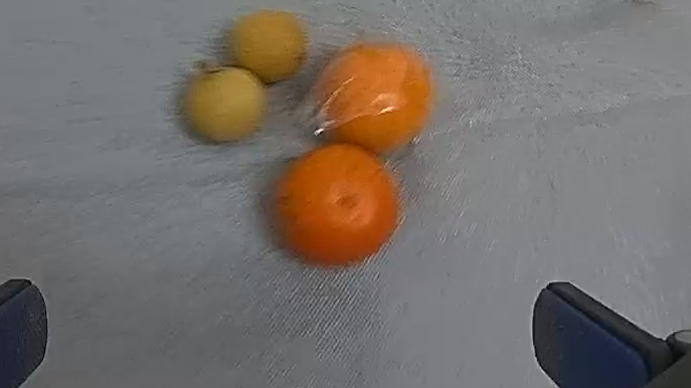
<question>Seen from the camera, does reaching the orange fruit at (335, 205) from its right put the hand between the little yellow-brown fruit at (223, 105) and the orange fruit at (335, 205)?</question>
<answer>No.</answer>
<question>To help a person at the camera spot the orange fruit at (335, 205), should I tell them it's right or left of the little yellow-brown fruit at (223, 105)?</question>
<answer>Right.</answer>
